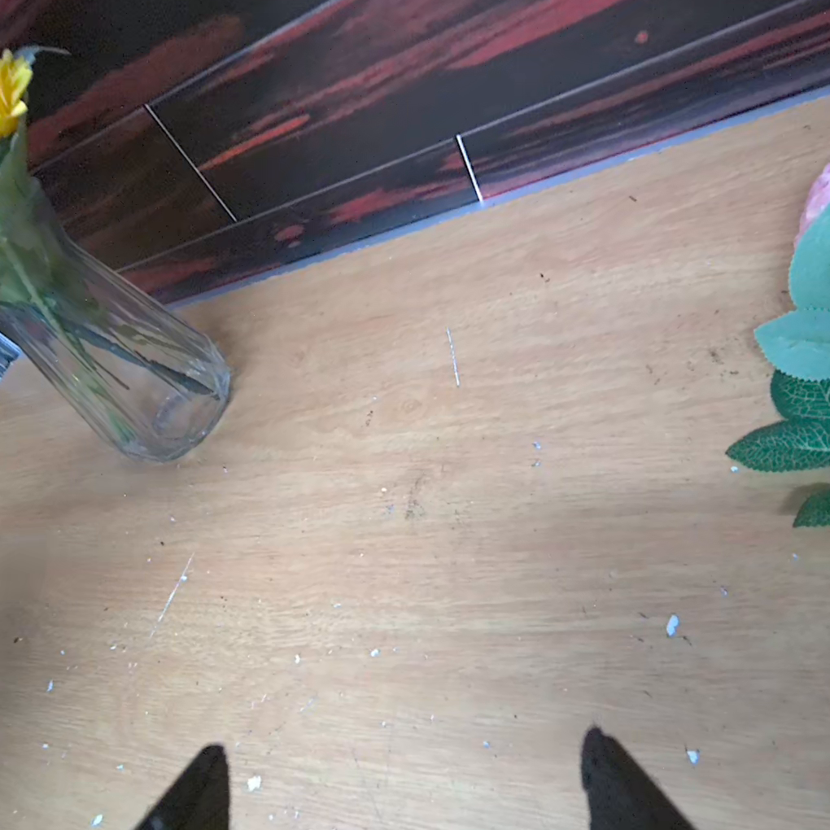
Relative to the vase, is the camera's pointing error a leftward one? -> No
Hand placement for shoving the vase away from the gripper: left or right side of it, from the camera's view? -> Right
